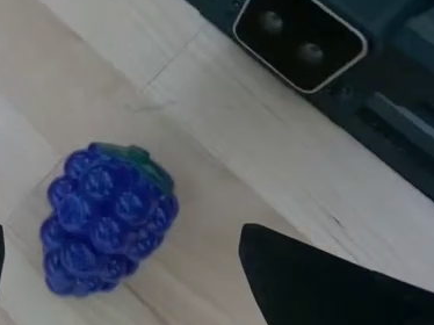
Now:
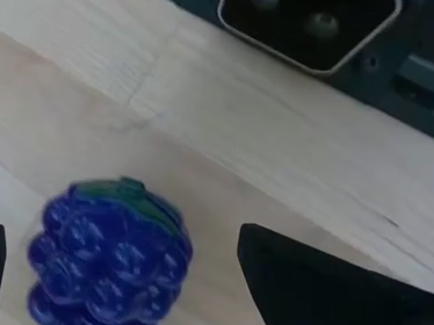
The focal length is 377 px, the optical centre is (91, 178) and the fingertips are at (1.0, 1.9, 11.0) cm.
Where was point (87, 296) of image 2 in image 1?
[92, 228]
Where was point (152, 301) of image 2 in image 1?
[140, 242]
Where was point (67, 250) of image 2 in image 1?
[83, 191]
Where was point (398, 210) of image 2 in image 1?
[345, 214]
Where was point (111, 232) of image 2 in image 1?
[119, 183]
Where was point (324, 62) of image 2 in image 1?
[308, 83]
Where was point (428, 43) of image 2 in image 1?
[388, 84]
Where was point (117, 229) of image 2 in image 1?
[125, 181]
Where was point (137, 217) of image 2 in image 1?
[141, 175]
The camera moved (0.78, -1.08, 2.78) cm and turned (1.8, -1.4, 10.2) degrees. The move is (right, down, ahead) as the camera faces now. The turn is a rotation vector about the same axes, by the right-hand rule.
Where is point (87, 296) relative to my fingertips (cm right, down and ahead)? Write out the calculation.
Same point in image 1: (92, 228)
Lens distortion: small
With the camera's turn undone = (92, 228) rotated by (-1.8, 1.4, -10.2) degrees = (111, 238)
Shift in y = 238 - 296 = -58 px
Pixels from centre = 238 - 178 = 60 px
Depth = (focal length × move down - pixels from centre × move ahead) / shift = (377 × (-1.08) - 60 × 2.78) / (-58) = (-407.16 - 166.8) / (-58) = -573.96 / (-58) = 9.9 cm
Right of the camera = (x - centre x) × depth / focal length = (87 - 91) × 9.9 / 377 = -0.1 cm
Down from the camera = (y - centre y) × depth / focal length = (296 - 178) × 9.9 / 377 = 3.1 cm
From the fingertips = (right, down, depth) - fingertips = (-0.1, 3.1, 9.9) - (1.0, 1.9, 11.0) = (-1.1, 1.2, -1.1) cm
Between the fingers? yes
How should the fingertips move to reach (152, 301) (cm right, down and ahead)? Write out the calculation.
Same point in image 1: (140, 242)
Lens distortion: small
With the camera's turn undone = (140, 242) rotated by (-1.8, 1.4, -10.2) degrees = (161, 244)
Shift in y = 244 - 301 = -57 px
Pixels from centre = 244 - 178 = 66 px
Depth = (focal length × move down - pixels from centre × move ahead) / shift = (377 × (-1.08) - 66 × 2.78) / (-57) = (-407.16 - 183.48) / (-57) = -590.64 / (-57) = 10.4 cm
Right of the camera = (x - centre x) × depth / focal length = (152 - 91) × 10.4 / 377 = 1.7 cm
Down from the camera = (y - centre y) × depth / focal length = (301 - 178) × 10.4 / 377 = 3.4 cm
From the fingertips = (right, down, depth) - fingertips = (1.7, 3.4, 10.4) - (1.0, 1.9, 11.0) = (0.7, 1.5, -0.6) cm
Between the fingers? maybe
